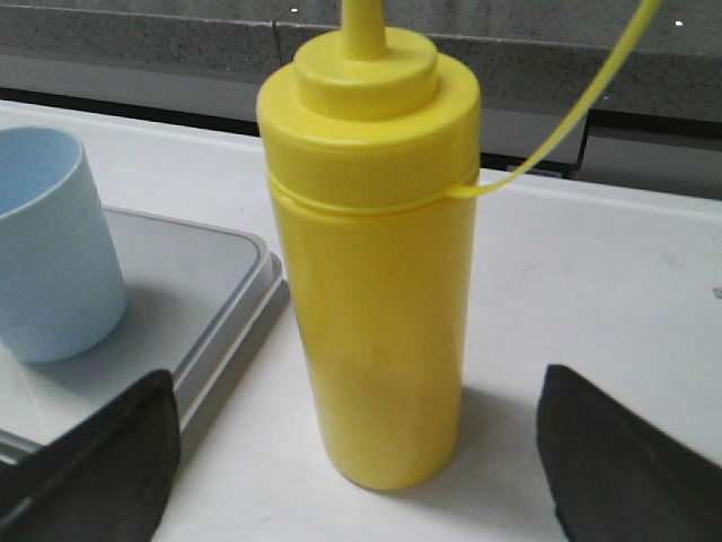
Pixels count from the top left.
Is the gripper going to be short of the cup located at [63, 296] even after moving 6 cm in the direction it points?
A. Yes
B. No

A.

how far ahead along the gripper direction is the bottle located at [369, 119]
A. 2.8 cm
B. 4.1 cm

B.

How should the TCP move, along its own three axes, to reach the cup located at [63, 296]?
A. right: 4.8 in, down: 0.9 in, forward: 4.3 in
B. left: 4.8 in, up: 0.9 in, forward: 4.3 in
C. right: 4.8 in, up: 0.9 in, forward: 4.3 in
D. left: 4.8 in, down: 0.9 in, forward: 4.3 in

D.

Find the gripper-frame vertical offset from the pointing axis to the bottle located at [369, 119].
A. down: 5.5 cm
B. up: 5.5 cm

B.

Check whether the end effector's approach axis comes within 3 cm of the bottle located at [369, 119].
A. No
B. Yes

A.

